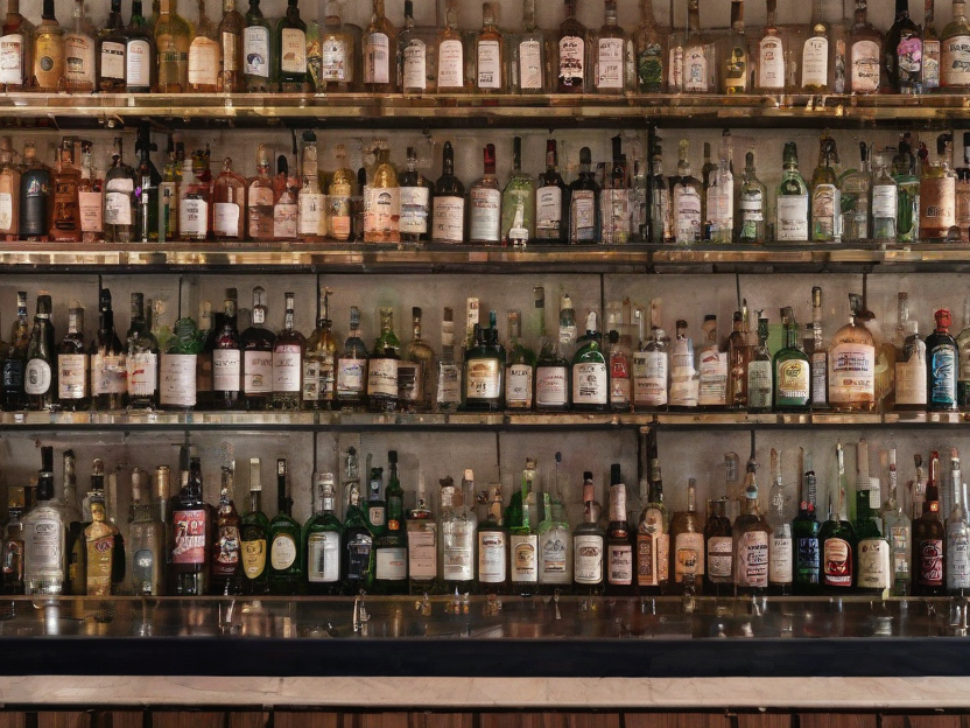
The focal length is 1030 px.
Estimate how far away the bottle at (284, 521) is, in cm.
287.3
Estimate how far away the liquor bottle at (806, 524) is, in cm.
286.7
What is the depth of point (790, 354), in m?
2.852
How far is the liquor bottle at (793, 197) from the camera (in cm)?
287.1
